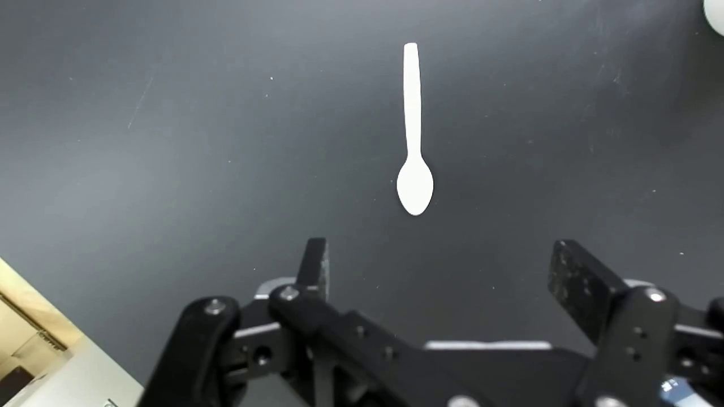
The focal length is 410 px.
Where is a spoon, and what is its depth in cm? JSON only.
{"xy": [416, 176], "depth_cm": 37.3}
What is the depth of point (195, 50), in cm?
34.9
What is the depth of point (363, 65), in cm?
34.4
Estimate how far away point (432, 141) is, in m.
0.362
